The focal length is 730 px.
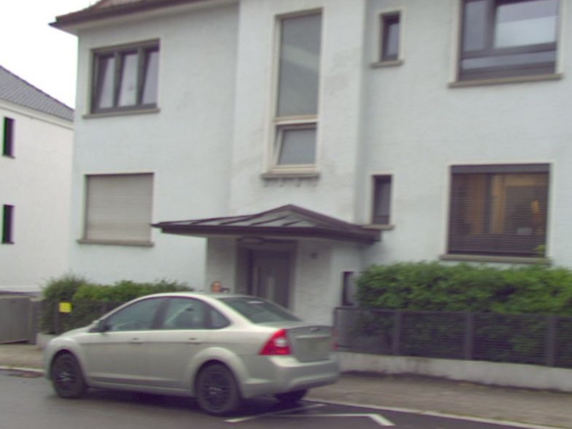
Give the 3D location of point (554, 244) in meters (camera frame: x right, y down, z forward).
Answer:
(4.43, 0.48, 11.75)

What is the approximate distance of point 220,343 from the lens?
869 centimetres

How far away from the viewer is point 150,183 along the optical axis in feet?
56.1

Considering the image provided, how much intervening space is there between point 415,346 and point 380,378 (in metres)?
0.79

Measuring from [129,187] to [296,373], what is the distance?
10.1 metres

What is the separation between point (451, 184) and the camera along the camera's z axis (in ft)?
42.5

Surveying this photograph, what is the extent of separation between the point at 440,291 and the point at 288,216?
331cm

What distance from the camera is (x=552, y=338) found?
10.8 m

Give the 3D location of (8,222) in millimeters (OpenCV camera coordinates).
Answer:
(-9773, 308, 26458)

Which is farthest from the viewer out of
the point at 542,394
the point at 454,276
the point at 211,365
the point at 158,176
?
the point at 158,176

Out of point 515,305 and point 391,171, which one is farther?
point 391,171

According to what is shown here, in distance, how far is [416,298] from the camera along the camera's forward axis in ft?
40.0

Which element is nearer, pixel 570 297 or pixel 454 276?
pixel 570 297

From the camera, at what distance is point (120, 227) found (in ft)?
57.7

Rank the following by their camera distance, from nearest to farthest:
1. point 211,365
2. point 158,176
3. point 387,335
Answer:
point 211,365 < point 387,335 < point 158,176

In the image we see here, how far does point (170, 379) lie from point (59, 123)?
845 inches

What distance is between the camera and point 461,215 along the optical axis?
42.7 ft

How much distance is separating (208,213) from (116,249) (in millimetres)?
2870

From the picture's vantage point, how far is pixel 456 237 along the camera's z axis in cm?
1290

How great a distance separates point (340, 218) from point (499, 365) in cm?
419

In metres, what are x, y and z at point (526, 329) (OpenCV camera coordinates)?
(4.04, 1.88, 11.90)

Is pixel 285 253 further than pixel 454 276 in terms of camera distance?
Yes

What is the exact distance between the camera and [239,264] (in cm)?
1410
